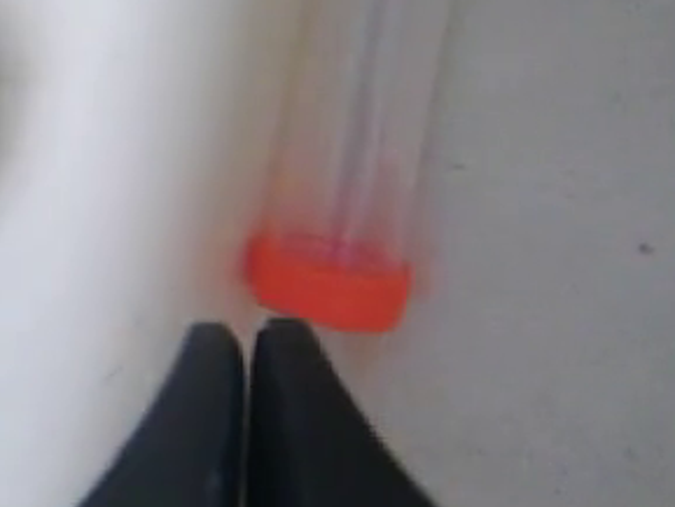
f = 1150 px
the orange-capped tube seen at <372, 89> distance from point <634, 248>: 65mm
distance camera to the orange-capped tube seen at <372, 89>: 255mm
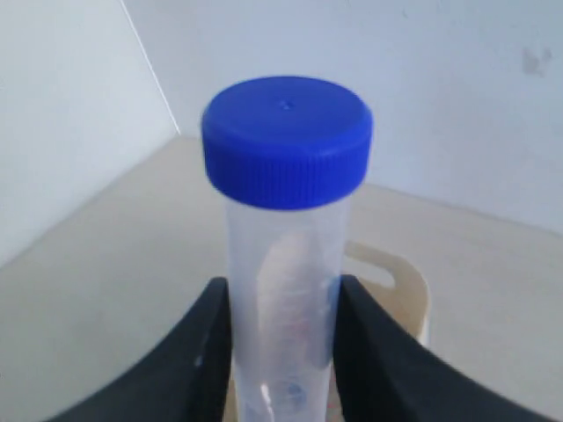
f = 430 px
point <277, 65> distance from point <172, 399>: 662mm
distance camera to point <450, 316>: 522mm
